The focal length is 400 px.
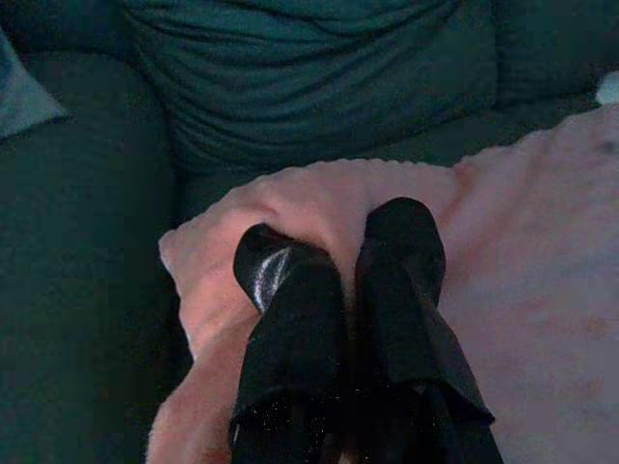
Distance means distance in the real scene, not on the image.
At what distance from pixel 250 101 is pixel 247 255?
417 millimetres

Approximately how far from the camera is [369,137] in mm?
527

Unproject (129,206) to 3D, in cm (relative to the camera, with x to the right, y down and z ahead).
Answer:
(-17.0, -2.4, 36.0)

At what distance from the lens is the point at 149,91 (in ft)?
1.58

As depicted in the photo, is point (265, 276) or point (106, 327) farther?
point (106, 327)

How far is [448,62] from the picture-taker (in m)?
0.52

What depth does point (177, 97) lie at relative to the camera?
481mm

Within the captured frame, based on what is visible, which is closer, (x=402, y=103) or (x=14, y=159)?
(x=14, y=159)

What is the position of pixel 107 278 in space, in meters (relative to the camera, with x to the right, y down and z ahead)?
(-0.159, 0.036, 0.302)

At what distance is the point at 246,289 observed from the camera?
9.7cm

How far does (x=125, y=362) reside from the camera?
28.3 cm

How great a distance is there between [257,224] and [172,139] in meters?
0.44

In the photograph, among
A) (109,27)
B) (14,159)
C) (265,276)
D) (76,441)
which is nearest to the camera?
(265,276)

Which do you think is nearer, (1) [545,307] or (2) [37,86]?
(1) [545,307]

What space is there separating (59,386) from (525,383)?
26.2cm

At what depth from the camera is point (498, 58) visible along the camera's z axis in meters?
0.56

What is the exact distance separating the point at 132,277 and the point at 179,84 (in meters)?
0.26

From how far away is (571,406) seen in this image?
81 mm

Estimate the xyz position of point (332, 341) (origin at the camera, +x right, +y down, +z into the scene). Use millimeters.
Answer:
(3, 17, 61)

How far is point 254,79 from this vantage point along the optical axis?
466 mm

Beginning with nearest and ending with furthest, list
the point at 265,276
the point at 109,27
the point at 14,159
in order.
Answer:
the point at 265,276
the point at 14,159
the point at 109,27

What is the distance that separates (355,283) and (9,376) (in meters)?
0.25

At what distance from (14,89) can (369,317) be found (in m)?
0.44
